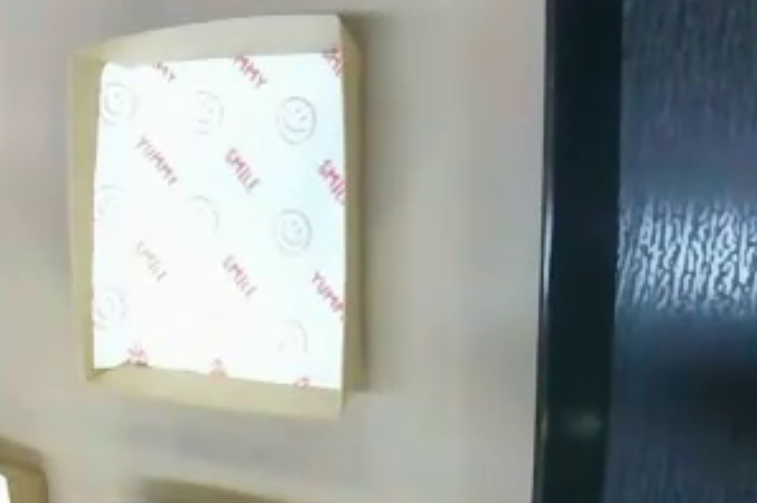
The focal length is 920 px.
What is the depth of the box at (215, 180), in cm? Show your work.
Real span ~ 15.8 cm
Edges: (215, 24), (215, 405)
Span in pixels = 405 - 24 = 381 px
Distance from the camera = focal length * real span / span in pixels = 920 * 15.8 / 381 = 38.2 cm
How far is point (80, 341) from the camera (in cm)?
38.7
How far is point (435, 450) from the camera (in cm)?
35.0
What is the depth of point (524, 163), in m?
0.311
